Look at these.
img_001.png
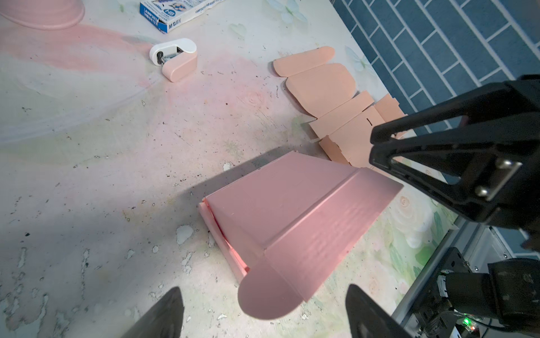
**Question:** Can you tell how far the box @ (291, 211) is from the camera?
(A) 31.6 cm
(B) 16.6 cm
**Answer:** B

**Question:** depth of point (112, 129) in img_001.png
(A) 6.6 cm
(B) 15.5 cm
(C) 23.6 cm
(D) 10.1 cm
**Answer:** C

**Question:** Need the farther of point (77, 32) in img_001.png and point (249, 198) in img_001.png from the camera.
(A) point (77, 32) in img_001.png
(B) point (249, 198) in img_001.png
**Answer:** A

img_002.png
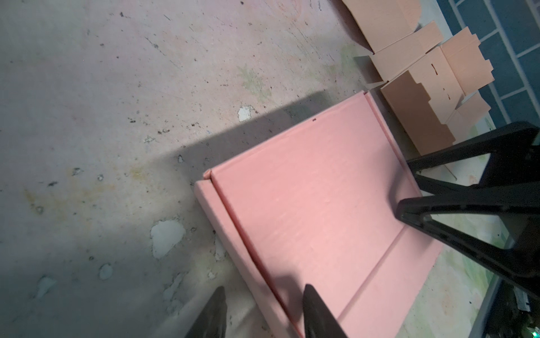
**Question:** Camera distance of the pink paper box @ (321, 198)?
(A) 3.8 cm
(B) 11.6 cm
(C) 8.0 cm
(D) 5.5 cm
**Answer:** B

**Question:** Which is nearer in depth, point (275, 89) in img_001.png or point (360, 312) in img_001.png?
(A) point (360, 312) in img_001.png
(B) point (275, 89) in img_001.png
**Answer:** A

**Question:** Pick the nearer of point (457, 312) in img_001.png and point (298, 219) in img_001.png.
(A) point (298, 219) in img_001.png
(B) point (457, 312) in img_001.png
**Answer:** A

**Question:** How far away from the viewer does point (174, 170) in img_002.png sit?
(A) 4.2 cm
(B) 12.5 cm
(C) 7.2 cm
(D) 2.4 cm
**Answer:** B

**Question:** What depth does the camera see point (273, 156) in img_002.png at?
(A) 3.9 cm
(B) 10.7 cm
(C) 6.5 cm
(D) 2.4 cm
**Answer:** B

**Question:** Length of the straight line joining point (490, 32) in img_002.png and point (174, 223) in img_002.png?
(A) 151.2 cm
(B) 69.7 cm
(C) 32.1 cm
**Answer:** B

